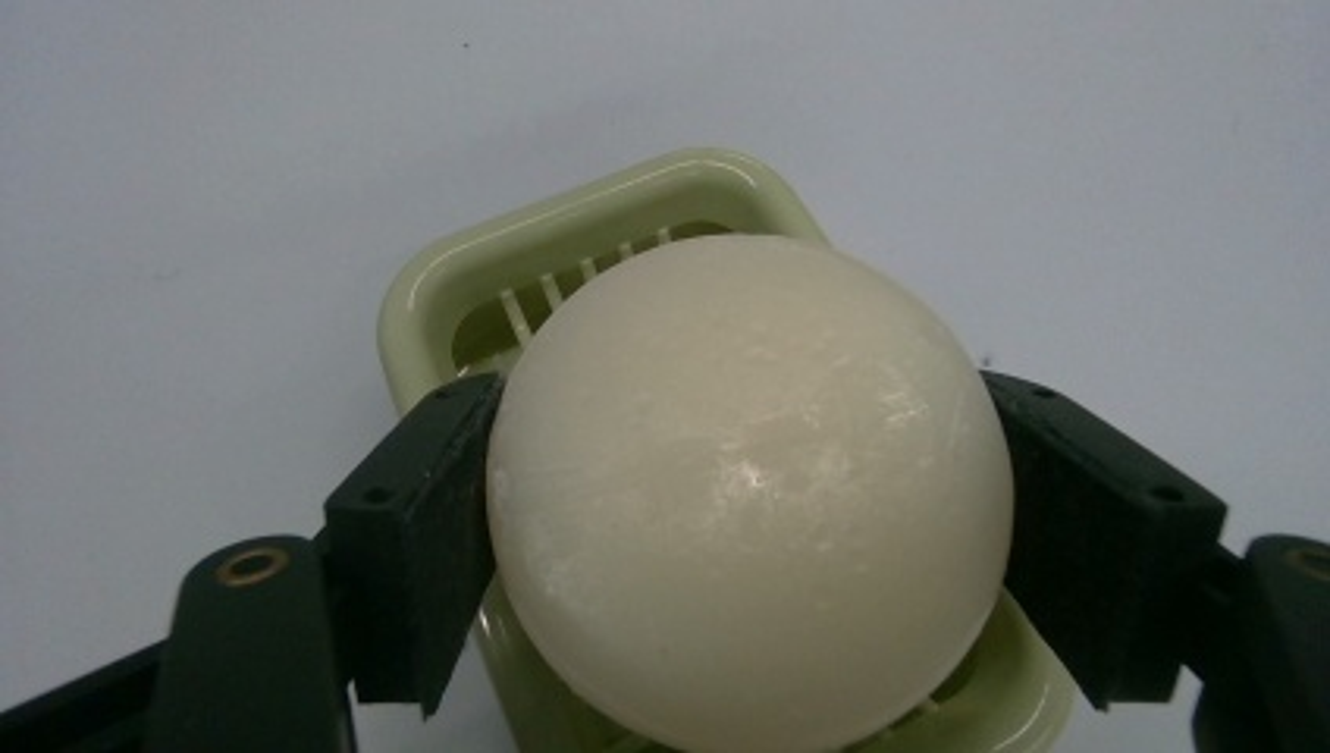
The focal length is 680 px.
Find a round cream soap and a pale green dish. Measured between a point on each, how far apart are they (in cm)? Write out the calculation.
Round cream soap: at (751, 469), depth ≈ 7.0 cm
Pale green dish: at (478, 290), depth ≈ 13.2 cm
Gap in the image plane ≈ 5.2 cm
Depth gap = 13.2 - 7.0 = 6.2 cm
Straight-line distance = √(gap in the image plane² + depth gap²) = √(5.2² + 6.2²) = 8.1 cm
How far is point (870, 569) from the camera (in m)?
0.069
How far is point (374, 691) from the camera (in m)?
0.069
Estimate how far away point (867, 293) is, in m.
0.082
